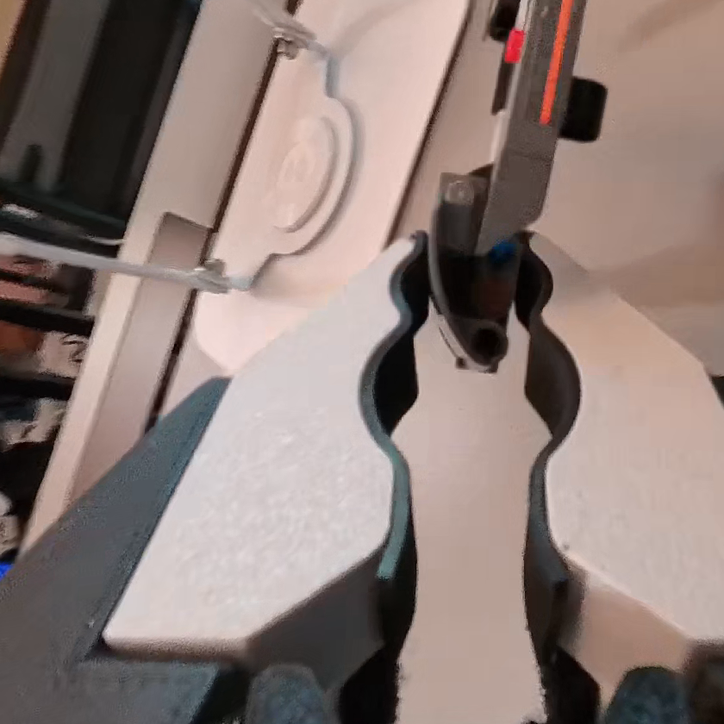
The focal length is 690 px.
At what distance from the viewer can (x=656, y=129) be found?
204 millimetres

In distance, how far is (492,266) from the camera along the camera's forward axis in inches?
4.19

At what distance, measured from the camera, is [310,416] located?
0.297 feet

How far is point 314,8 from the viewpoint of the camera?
40.2 cm

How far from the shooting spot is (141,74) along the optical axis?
1.243m

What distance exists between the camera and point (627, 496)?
0.074 meters
